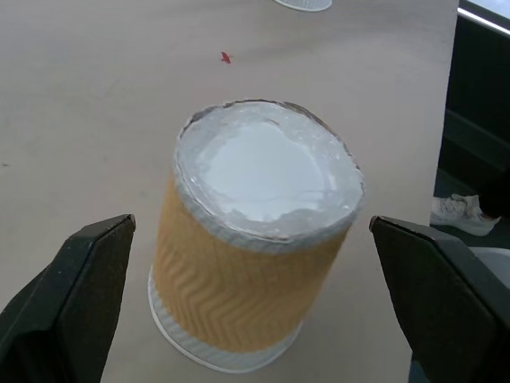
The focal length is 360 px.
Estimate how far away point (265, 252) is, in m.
0.085
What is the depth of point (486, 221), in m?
1.156
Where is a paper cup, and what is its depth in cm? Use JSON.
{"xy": [263, 199], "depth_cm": 8.8}
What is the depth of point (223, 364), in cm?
13.7
